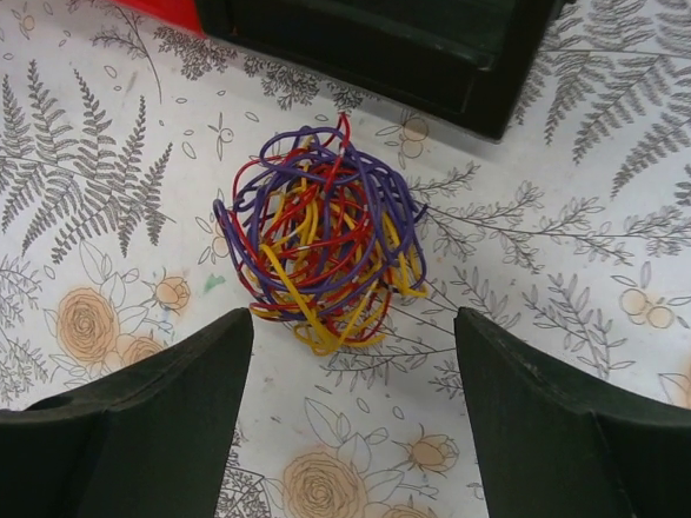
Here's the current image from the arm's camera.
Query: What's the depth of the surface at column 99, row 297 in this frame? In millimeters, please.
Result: Around 238 millimeters.
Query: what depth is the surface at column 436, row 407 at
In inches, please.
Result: That's 7.5 inches.
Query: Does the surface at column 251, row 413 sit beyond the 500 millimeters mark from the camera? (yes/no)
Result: no
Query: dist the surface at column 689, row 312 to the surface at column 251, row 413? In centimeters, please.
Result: Somewhere around 18.4 centimeters.
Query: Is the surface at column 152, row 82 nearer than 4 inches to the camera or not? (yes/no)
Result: no
